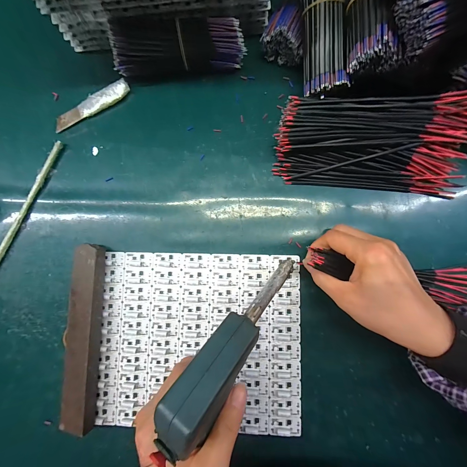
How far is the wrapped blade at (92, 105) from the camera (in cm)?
29.0
